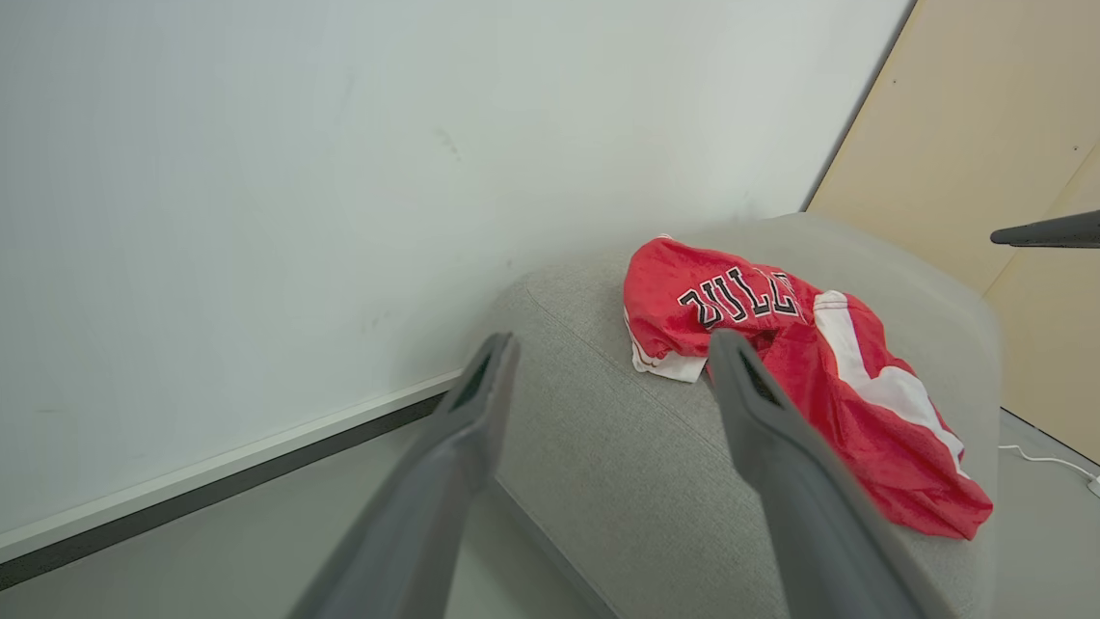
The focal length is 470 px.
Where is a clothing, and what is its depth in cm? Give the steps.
Pixel: (805, 364)
Edge pixels: (630, 264), (961, 461)
Size in the image = sqrt((961 - 630)**2 + (461 - 264)**2) = 385 px
True size ~ 33.0 cm
Depth = focal length * true size / size in the image = 470 * 33.0 / 385 = 40.3 cm
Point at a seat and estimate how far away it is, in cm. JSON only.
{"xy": [603, 423], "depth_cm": 45.1}
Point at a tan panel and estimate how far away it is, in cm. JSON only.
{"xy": [1046, 86], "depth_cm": 117.9}
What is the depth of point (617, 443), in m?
0.441
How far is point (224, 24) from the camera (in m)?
0.330
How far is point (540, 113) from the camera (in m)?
0.599
